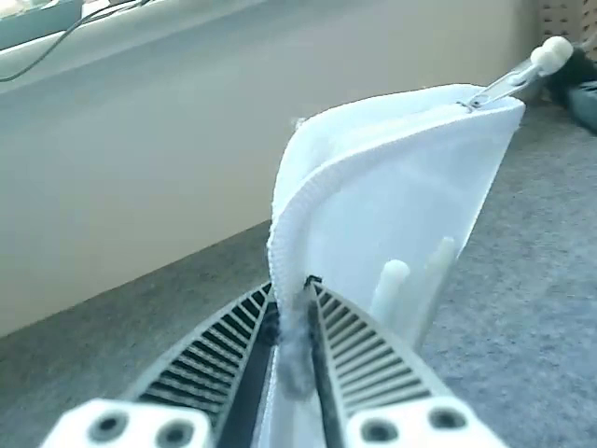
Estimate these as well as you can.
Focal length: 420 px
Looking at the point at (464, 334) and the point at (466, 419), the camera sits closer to the point at (466, 419).
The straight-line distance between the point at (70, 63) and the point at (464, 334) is 16.7 inches.
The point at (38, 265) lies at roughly 18.9 inches from the camera.
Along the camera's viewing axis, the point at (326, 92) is 21.1 inches out.
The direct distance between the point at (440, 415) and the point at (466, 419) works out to 0.2 inches.
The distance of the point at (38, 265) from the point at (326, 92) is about 15.6 inches.
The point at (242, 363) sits 3.8 inches from the camera.
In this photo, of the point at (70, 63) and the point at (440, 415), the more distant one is the point at (70, 63).
